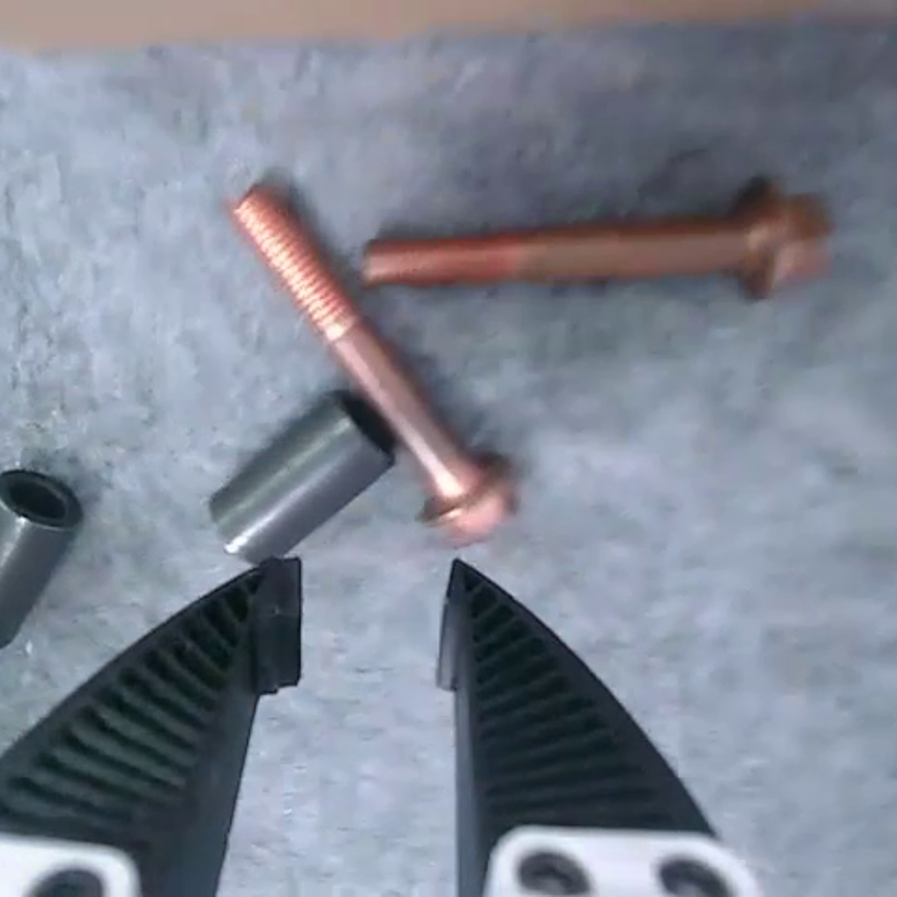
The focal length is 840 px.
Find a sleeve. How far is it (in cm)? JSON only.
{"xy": [305, 479], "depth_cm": 15.3}
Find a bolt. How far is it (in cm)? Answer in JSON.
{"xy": [369, 365], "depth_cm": 15.1}
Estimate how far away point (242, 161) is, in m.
0.151
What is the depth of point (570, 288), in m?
0.154
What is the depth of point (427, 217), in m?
0.152
